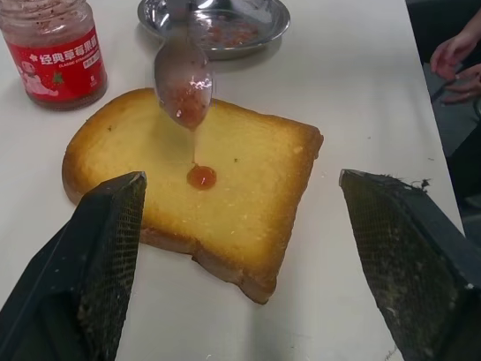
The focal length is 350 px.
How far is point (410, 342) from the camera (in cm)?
7.0
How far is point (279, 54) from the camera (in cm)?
31.2
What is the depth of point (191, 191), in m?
0.177
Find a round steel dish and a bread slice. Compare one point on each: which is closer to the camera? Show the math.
Round steel dish: at (213, 18), depth ~ 34.5 cm
Bread slice: at (242, 211), depth ~ 17.0 cm
Comparison: 17.0 < 34.5
Closer: bread slice
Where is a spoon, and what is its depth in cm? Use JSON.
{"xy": [182, 78], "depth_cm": 15.2}
